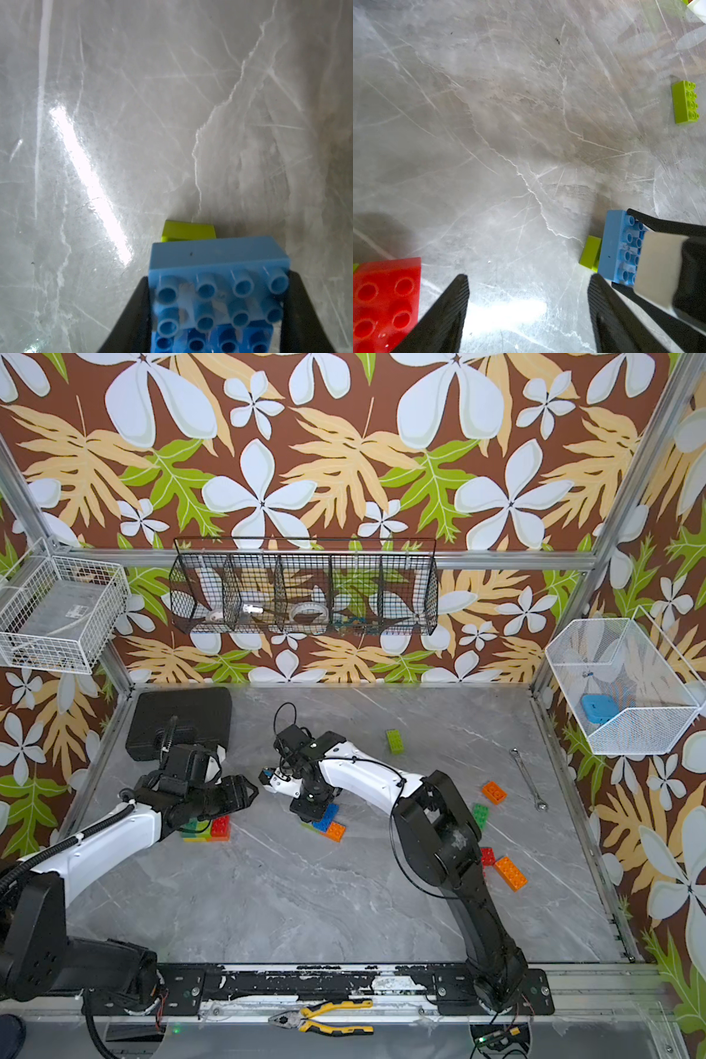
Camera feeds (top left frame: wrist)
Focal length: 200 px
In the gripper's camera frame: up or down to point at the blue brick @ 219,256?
Move the hand up.

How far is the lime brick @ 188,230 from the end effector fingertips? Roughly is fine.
About 3 centimetres straight-line.

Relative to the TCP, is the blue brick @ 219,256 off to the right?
Yes

